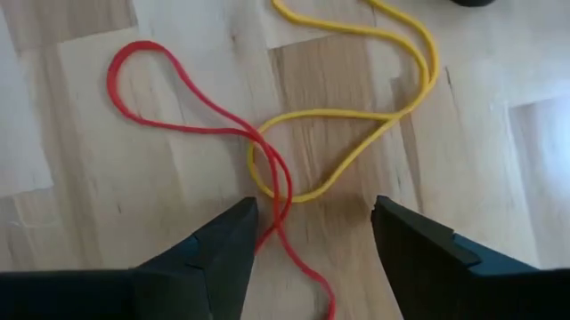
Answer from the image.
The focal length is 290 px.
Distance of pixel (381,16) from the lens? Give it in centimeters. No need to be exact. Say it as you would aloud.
eleven centimetres
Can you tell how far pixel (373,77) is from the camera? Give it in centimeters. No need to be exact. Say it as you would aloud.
eleven centimetres
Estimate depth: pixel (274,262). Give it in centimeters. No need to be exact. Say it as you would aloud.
eleven centimetres
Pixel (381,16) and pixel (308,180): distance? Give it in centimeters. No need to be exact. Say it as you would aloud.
seven centimetres
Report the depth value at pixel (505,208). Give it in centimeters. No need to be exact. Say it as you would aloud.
twelve centimetres
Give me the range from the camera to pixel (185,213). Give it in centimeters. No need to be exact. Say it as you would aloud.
eleven centimetres
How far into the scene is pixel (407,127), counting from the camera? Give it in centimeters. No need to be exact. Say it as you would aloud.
eleven centimetres
